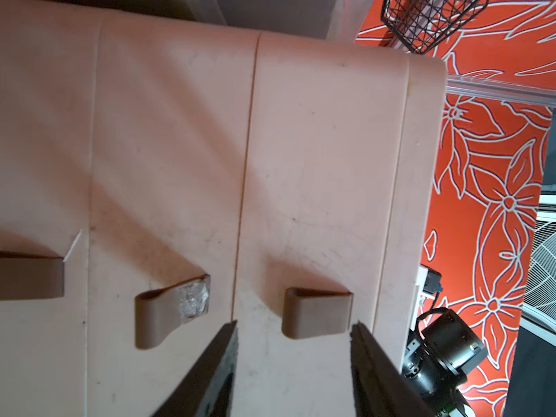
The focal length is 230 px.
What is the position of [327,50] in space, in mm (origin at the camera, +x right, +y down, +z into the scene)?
(24, -70, 107)

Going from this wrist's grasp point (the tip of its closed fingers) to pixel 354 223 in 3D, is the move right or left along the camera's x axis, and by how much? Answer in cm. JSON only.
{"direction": "right", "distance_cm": 3.2}

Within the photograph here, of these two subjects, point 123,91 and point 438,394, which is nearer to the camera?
point 123,91

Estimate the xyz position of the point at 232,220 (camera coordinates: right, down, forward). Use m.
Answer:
(-0.022, 0.005, 0.118)

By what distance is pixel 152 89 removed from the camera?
11.2cm

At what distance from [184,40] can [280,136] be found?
0.061 meters

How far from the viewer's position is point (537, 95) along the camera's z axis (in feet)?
1.924

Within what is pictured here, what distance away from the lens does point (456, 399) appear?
0.322m

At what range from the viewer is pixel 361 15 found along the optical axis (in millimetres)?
155

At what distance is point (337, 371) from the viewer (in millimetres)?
123

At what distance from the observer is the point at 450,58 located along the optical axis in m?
0.539

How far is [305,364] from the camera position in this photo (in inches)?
4.87

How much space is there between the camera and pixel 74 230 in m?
0.124

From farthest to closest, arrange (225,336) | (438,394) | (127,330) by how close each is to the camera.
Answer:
(438,394)
(127,330)
(225,336)

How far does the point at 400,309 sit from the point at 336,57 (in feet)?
0.395

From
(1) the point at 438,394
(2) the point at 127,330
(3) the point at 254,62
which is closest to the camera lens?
(3) the point at 254,62

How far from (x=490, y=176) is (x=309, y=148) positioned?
0.801 metres

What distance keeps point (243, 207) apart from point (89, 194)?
7.7 cm

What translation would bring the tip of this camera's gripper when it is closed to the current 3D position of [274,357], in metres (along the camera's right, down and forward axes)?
(-0.007, 0.025, 0.028)

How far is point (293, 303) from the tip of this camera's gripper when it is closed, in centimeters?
1.6

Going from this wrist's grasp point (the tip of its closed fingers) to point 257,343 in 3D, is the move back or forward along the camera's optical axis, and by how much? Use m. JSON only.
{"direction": "forward", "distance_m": 0.027}

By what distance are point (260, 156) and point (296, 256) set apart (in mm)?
49

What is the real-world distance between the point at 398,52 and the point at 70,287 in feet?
0.653

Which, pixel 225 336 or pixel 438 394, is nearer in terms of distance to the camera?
pixel 225 336

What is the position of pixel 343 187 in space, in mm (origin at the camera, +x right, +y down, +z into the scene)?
(32, -10, 112)

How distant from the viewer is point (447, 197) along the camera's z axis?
0.651 metres
